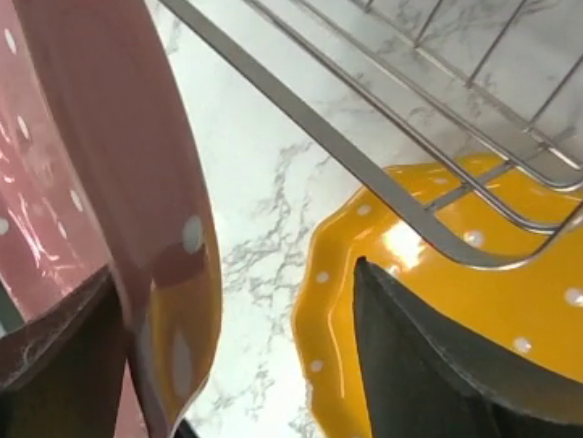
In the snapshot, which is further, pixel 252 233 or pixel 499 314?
pixel 252 233

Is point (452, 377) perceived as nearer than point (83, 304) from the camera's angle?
Yes

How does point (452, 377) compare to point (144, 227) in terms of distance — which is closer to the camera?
point (452, 377)

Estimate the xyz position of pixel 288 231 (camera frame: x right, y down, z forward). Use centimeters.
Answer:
(-0.2, 0.7, 36.5)

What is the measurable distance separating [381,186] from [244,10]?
20.4 centimetres

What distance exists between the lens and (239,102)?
371 millimetres

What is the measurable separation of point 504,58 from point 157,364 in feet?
0.683

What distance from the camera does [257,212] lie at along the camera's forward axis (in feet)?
1.241

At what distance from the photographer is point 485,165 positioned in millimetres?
265

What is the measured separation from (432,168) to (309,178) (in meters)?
0.084

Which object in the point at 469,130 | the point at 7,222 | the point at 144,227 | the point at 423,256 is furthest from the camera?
the point at 423,256

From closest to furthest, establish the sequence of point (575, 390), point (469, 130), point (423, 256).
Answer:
point (575, 390) < point (469, 130) < point (423, 256)

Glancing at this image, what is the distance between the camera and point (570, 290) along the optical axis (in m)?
0.259

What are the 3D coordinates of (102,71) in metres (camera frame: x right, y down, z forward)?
(-0.033, -0.026, 0.108)

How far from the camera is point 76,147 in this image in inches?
4.14

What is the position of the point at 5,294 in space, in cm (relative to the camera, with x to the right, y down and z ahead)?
(-28.7, 7.6, 61.9)

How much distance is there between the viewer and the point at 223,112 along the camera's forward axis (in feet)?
1.252

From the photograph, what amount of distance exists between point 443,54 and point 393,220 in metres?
0.081

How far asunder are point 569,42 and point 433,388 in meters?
0.207

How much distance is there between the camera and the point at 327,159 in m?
0.338

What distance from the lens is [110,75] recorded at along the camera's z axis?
109 millimetres

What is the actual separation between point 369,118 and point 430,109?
0.034 metres

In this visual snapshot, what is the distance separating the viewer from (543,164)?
0.266 metres
